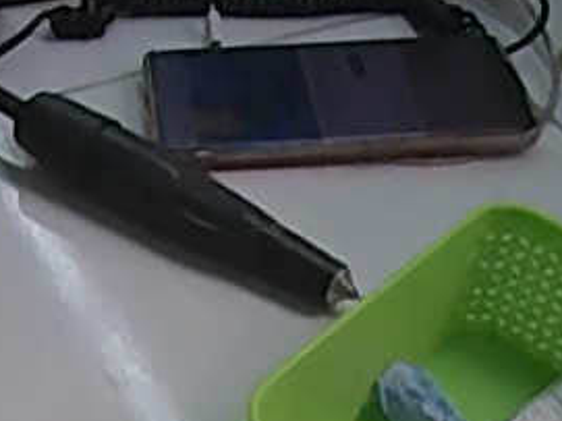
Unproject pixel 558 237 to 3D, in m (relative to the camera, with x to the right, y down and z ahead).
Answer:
(0.087, 0.008, 0.383)

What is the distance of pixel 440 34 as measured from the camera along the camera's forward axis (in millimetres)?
547

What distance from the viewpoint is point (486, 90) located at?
51.5 cm

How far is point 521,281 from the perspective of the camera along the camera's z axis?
0.396 metres

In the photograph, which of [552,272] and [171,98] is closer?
[552,272]

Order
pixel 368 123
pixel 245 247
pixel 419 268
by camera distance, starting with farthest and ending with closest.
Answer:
pixel 368 123
pixel 245 247
pixel 419 268

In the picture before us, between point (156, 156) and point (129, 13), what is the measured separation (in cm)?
13.5

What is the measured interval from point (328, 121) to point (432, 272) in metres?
0.135

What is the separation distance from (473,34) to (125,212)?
0.199 m

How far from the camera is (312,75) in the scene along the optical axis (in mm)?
516

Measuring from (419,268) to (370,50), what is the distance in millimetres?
200

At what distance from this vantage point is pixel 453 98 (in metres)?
0.514

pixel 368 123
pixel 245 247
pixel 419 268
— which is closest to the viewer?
pixel 419 268

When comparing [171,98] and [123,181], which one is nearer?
[123,181]

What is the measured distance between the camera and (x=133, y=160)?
0.447 metres

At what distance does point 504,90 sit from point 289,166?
0.101m

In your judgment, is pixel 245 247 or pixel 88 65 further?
pixel 88 65

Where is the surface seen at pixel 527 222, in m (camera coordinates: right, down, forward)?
(0.077, 0.004, 0.383)

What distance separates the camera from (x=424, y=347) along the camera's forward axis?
0.396m

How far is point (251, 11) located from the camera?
0.571 m

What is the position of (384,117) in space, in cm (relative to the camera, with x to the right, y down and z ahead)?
(4.3, -3.9, 50.3)

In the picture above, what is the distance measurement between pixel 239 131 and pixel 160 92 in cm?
4.5

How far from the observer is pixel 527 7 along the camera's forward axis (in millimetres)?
564
